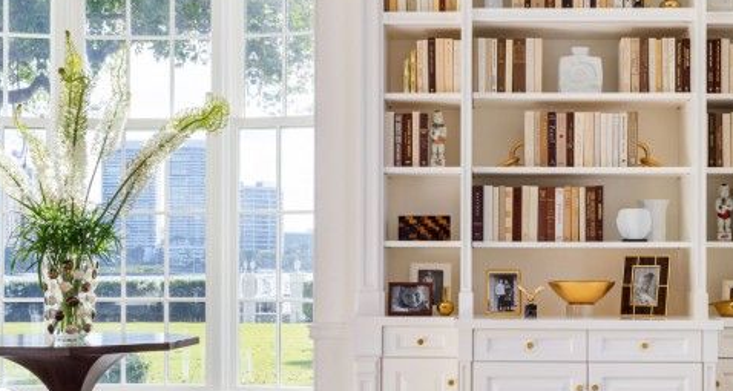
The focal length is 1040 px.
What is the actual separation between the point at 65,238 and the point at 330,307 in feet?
4.04

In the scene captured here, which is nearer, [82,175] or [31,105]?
[82,175]

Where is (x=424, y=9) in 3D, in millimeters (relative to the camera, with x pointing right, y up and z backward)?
(265, 840, -4776)

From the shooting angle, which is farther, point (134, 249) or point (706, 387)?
point (134, 249)

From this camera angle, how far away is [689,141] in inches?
182

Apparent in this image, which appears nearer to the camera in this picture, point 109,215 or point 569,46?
point 569,46

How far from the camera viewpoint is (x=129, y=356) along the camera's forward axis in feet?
20.3

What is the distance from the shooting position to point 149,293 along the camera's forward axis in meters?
6.21

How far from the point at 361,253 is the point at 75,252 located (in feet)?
4.18

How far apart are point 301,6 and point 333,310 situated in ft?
6.65

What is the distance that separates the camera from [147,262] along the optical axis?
623cm

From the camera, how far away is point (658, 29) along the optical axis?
4786mm

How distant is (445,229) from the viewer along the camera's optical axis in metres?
4.84

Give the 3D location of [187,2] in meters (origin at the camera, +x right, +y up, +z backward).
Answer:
(-1.04, 1.13, -6.31)

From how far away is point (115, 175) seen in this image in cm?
629

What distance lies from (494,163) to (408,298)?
2.62 ft

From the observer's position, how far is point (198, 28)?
6282mm

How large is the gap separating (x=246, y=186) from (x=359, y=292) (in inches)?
67.0

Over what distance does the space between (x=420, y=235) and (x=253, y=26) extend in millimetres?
2025

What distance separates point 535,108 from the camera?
16.4ft

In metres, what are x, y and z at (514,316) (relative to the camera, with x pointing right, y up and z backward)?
(0.68, -0.56, -4.74)
